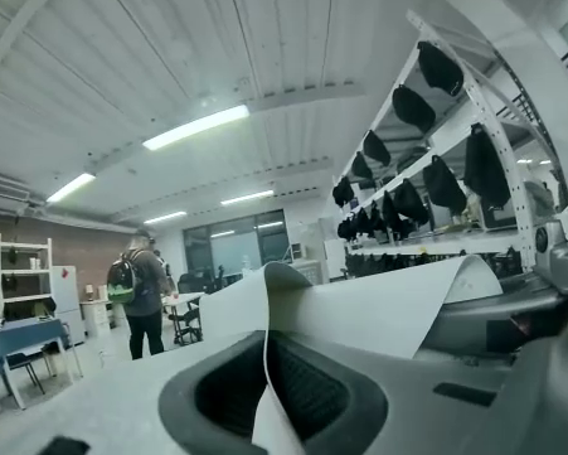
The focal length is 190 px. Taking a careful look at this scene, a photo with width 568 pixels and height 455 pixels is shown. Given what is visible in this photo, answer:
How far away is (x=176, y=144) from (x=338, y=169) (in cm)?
323.9

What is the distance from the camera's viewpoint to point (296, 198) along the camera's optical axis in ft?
17.204

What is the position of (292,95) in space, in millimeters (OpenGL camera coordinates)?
(126, 1517, -1954)

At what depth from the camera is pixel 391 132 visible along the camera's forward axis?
128.7cm

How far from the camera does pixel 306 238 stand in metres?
5.157

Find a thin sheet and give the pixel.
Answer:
(271, 402)

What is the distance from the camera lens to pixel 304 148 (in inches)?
130.70

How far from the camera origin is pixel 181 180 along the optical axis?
3.435 m

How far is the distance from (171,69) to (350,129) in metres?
2.706

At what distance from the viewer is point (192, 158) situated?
2.794 metres

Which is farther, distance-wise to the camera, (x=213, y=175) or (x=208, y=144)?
(x=213, y=175)

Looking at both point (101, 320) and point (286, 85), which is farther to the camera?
point (101, 320)

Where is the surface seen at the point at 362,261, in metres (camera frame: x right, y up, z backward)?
(0.771, -0.328, -1.800)

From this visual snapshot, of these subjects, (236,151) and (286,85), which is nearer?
(286,85)

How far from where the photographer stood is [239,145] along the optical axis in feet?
9.324

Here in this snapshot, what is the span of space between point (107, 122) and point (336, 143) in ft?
11.523

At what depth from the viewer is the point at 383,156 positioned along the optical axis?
1.139 meters

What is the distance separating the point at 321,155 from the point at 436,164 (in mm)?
3277
